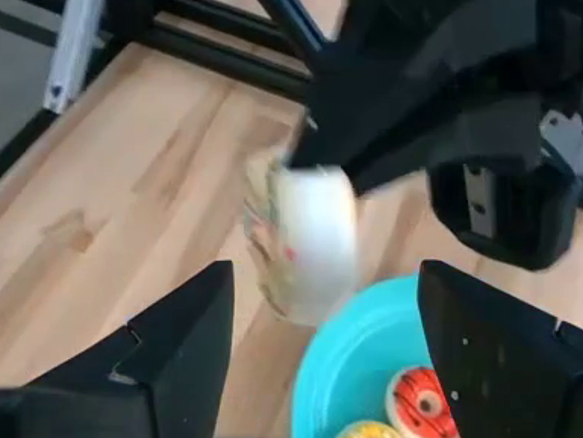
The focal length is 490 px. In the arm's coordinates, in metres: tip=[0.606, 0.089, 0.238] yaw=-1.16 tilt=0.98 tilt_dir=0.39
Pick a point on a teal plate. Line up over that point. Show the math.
Teal plate: at (347, 373)
Spot straight below the gripper: (336, 287)
Error right in the image ≈ 0.038 m
Error up in the image ≈ 0.049 m (as if seen from straight overhead; perspective puts the point's pixel below the landing spot)
Image right, in the arm's axes = (cos(yaw), sin(yaw)) = (cos(-1.16), sin(-1.16)) = (0.399, -0.917)
Image up, in the arm's axes = (-sin(yaw), cos(yaw)) = (0.917, 0.399)
Move = error right × image right + error up × image up = 0.038 × (0.399, -0.917) + 0.049 × (0.917, 0.399) = (0.060, -0.015) m
Target = tip + move = (0.606, 0.089) + (0.060, -0.015) = (0.666, 0.074) m
Length of the move = √(0.060² + (-0.015)²) = 0.062 m
Lined up to begin with (within 0.02 m)? 0.062 ≥ 0.02, so no
